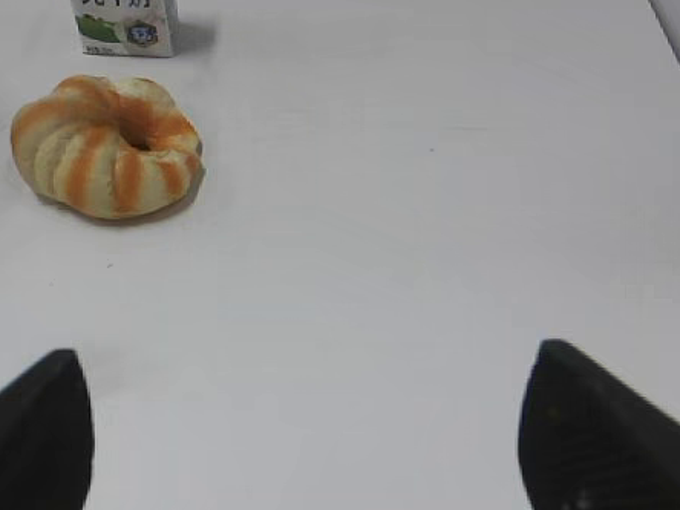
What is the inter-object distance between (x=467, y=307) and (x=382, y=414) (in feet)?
0.243

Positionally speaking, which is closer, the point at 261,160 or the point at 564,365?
the point at 564,365

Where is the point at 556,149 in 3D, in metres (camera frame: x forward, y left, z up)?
(0.453, -0.129, 0.063)

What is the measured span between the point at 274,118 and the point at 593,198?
195 mm

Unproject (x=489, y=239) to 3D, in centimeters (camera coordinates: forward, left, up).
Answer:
(41.1, -8.1, 0.8)

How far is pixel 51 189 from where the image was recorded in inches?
15.83

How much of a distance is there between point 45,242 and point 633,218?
0.323 metres

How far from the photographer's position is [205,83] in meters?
0.491

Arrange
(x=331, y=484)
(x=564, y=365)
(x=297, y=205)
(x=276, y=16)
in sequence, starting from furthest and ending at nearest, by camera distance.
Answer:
1. (x=276, y=16)
2. (x=297, y=205)
3. (x=331, y=484)
4. (x=564, y=365)

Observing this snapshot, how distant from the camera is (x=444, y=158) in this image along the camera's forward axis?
0.448m

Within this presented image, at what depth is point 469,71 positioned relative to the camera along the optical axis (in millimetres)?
497

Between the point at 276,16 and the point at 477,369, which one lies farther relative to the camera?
the point at 276,16

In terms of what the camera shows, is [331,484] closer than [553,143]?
Yes

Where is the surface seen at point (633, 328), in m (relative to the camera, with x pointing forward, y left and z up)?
(0.377, -0.145, -0.036)

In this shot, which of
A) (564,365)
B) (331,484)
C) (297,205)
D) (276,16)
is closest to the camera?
(564,365)

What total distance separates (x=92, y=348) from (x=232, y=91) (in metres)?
0.199

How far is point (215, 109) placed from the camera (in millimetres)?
477

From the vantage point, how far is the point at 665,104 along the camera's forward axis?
47.5 cm

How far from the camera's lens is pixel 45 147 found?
39.3 centimetres

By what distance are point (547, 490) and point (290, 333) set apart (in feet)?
0.879

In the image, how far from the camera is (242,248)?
407 mm

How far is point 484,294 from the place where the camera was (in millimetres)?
388

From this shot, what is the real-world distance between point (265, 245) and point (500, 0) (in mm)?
273
